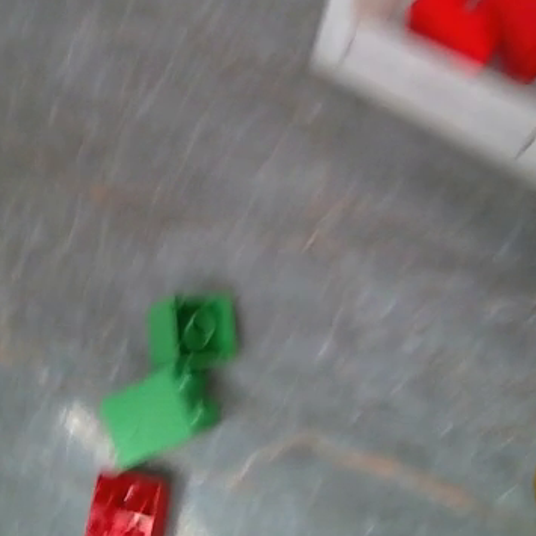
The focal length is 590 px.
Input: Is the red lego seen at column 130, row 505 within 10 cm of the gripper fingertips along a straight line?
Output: no
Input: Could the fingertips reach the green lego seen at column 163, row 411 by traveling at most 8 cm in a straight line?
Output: no
